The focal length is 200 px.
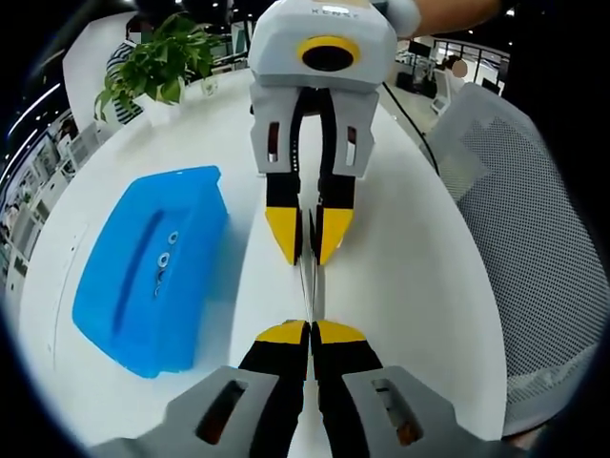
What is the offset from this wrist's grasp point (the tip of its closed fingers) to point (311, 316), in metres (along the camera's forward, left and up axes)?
(0.016, 0.002, -0.002)

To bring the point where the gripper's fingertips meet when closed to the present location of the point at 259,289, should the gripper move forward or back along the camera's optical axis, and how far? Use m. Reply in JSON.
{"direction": "forward", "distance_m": 0.029}

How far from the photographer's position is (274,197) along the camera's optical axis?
0.127 m

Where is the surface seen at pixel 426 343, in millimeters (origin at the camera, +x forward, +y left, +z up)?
(113, -87, -84)

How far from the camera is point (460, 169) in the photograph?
0.781ft

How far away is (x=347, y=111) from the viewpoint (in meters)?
0.112

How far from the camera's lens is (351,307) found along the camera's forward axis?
136 mm

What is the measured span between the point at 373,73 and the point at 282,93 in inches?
2.23

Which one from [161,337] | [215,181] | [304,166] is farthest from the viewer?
[304,166]

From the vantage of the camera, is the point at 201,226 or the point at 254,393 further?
the point at 201,226

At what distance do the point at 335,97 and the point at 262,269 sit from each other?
0.445 ft

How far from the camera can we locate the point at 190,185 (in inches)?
6.44

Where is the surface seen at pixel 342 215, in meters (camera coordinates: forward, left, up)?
(0.134, -0.022, 0.010)

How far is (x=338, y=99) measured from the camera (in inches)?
4.26

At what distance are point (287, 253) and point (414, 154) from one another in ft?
0.839

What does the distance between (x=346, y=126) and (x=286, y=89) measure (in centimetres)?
4.5

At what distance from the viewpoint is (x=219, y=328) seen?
0.407 ft

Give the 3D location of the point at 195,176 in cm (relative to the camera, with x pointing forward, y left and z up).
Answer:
(15.6, 10.2, 4.8)

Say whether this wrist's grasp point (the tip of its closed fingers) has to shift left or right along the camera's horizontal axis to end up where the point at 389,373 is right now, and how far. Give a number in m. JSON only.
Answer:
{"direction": "right", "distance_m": 0.024}

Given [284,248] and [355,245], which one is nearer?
[284,248]

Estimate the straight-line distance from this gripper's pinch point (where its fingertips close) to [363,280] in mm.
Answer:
55

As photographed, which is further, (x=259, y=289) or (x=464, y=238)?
(x=464, y=238)

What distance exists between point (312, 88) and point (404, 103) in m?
3.978

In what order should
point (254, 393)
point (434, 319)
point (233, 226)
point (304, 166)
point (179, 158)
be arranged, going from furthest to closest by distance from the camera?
point (179, 158), point (304, 166), point (233, 226), point (434, 319), point (254, 393)

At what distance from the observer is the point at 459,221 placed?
184 mm

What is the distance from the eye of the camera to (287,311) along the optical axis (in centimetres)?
13.5

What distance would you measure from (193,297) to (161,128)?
56.1 centimetres
